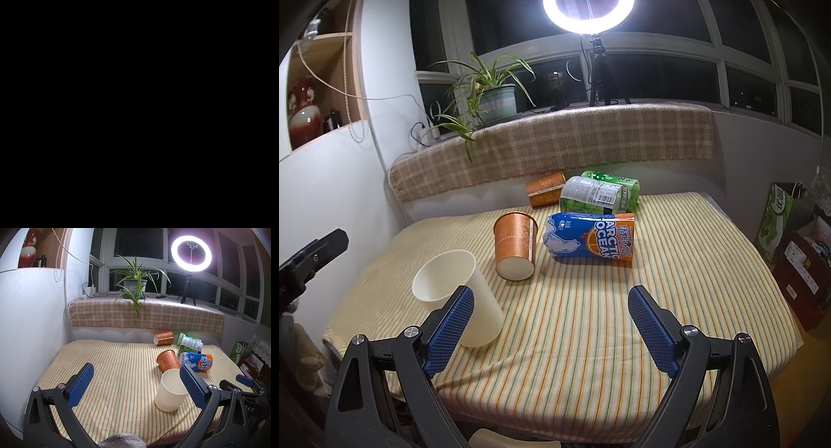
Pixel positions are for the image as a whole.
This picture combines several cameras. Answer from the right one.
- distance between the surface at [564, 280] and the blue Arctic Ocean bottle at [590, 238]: 6.5 cm
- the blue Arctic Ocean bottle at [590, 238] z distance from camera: 26.7 cm
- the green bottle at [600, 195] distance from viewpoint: 31.2 cm
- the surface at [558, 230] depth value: 28.0 cm
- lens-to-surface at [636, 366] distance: 15.8 cm
